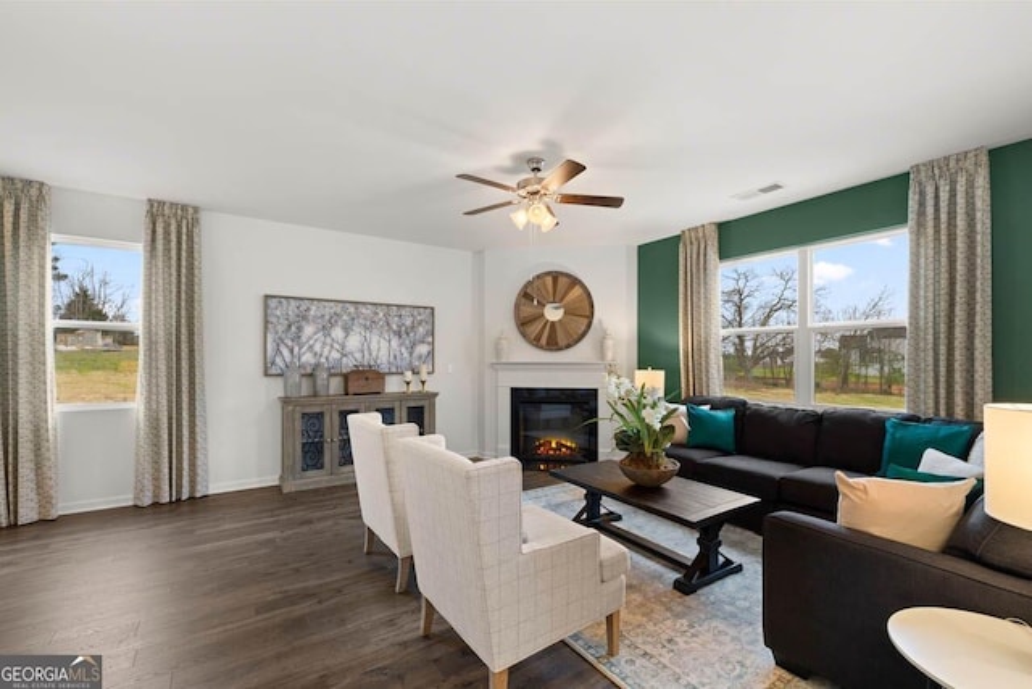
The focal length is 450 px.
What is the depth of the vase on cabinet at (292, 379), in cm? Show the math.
Edge pixels: (292, 364), (292, 397)
True span ≈ 33.8 cm
Apparent span = 397 − 364 = 33 px
Distance = focal length × true span ÷ apparent span = 450 × 33.8 ÷ 33 = 460.9 cm
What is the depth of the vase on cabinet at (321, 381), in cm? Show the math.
Edge pixels: (320, 363), (321, 396)
True span ≈ 34.4 cm
Apparent span = √((321 − 320)² + (396 − 363)²) = 33 px
Distance = focal length × true span ÷ apparent span = 450 × 34.4 ÷ 33 = 469.1 cm
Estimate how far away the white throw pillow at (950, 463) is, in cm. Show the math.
Edge pixels: (920, 459), (983, 470)
True span ≈ 36.2 cm
Apparent span = √((983 − 920)² + (470 − 459)²) = 64 px
Distance = focal length × true span ÷ apparent span = 450 × 36.2 ÷ 64 = 254.5 cm
